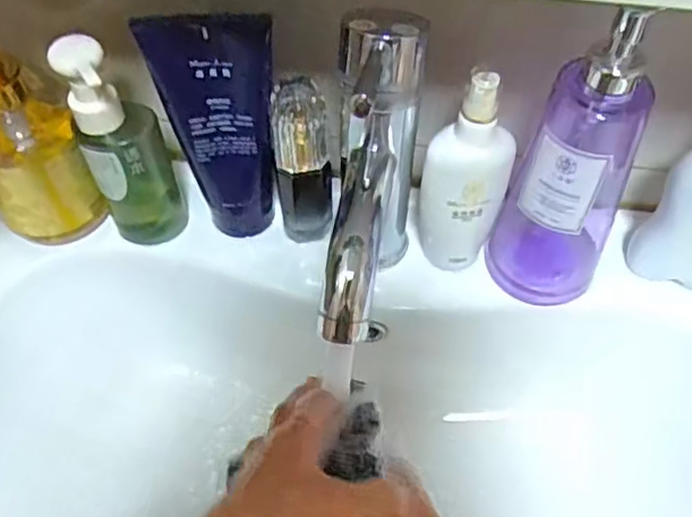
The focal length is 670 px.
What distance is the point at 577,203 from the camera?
1.223 feet

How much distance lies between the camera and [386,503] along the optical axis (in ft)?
0.985

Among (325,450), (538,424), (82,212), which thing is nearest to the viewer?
(325,450)

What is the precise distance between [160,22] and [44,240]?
0.684 feet

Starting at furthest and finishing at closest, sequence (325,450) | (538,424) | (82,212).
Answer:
(538,424)
(82,212)
(325,450)

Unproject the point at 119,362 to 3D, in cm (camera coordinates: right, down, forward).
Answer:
(-17.0, 7.8, 50.7)

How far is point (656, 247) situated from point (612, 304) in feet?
0.269

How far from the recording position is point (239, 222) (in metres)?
0.474

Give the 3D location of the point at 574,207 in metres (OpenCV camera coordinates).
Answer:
(0.130, -0.029, 0.377)

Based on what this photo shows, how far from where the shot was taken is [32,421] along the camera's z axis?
0.467m

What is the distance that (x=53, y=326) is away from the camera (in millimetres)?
481

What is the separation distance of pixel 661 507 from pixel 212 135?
0.380m

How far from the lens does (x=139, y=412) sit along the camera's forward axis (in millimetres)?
510

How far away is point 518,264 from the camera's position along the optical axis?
18.20 inches

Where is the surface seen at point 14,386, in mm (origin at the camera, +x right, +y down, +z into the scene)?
(-225, 87, 462)

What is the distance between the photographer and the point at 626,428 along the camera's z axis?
1.557 ft

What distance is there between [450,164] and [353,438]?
163 millimetres

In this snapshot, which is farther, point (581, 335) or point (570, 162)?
point (581, 335)

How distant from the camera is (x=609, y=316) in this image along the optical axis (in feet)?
1.650

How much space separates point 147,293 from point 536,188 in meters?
0.304

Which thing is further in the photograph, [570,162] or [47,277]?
[47,277]

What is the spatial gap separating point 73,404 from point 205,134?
22.6 cm

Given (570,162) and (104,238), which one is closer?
(570,162)
